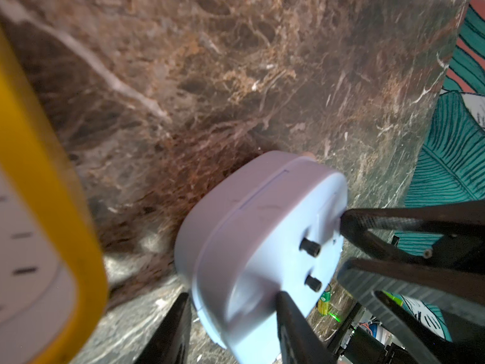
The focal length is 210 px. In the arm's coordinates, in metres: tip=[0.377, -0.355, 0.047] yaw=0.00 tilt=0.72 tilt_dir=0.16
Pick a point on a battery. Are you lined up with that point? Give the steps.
Battery: at (326, 302)
Where the gripper would land if lowered straight down: (232, 303)
Offset right in the image ≈ 0.182 m
Offset up in the image ≈ -0.155 m
Image right, in the arm's axes = (cos(yaw), sin(yaw)) = (cos(0.00), sin(0.00)) = (1.000, 0.000)
Image up, in the arm's axes = (-sin(yaw), cos(yaw)) = (0.000, 1.000)
Move = offset right × image right + offset up × image up = 0.182 × (1.000, 0.000) + (-0.155) × (0.000, 1.000) = (0.182, -0.155) m
New position = tip + move = (0.377, -0.355) + (0.182, -0.155) = (0.559, -0.510) m
Distance to move = √(0.182² + (-0.155)²) = 0.239 m
Lined up (within 0.02 m)? 0.239 ≥ 0.02, so no
